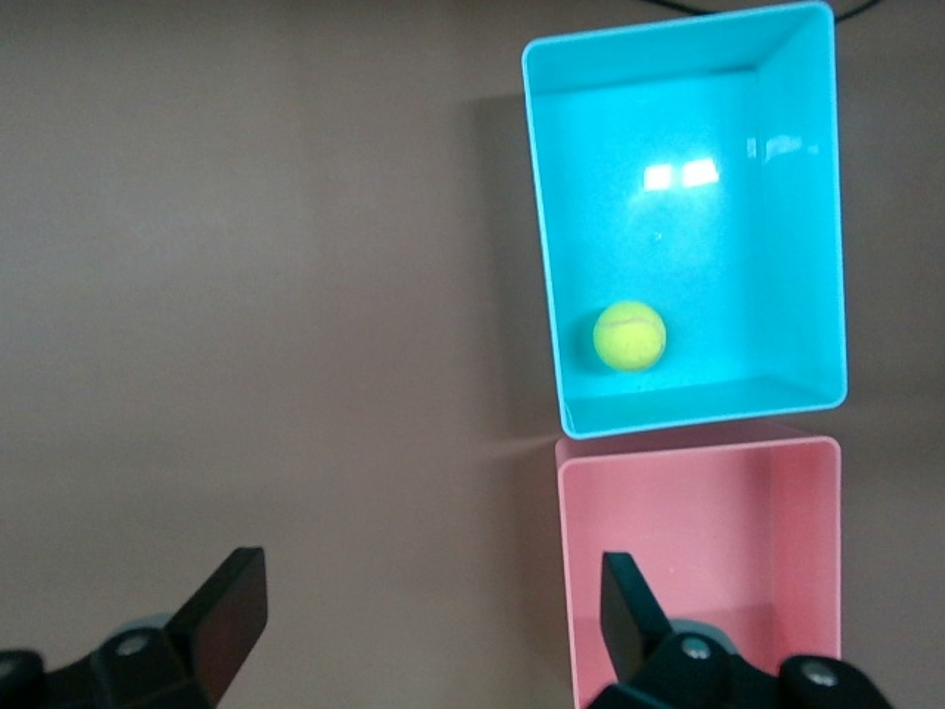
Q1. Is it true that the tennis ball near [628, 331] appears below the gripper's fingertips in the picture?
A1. no

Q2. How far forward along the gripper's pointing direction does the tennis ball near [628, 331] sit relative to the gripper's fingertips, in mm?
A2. 358 mm

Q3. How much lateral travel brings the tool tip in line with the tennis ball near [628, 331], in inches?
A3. right 6.0 in

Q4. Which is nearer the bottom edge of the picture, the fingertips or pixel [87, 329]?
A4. the fingertips

